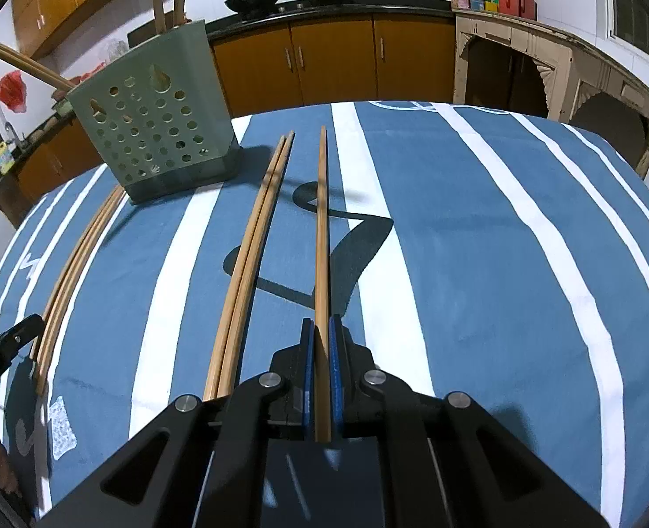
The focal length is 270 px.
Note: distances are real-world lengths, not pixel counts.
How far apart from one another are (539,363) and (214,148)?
27.1 cm

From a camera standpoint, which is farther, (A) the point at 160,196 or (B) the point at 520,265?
(A) the point at 160,196

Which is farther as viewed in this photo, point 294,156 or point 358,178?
point 294,156

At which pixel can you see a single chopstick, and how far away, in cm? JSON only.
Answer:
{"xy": [322, 236], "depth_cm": 16.5}

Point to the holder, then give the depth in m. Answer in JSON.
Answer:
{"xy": [155, 121], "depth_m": 0.166}

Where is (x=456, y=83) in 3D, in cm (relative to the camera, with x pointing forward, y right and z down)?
(99.7, 64.7, -87.1)

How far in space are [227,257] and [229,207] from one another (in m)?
0.052

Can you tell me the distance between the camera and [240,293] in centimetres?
14.4

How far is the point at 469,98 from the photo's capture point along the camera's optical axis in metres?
1.123

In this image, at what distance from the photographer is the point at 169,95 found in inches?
5.95

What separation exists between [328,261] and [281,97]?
1.328 meters

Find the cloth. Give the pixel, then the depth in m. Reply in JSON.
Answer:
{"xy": [477, 258], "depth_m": 0.146}

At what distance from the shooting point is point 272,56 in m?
0.981

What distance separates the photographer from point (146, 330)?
0.140 m

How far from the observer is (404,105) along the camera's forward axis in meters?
0.288

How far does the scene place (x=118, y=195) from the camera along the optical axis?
0.814 ft

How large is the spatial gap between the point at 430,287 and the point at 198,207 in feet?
0.606

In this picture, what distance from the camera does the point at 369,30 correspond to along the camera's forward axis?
0.883 m

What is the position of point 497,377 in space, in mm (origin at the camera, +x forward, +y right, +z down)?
(104, 84, 55)
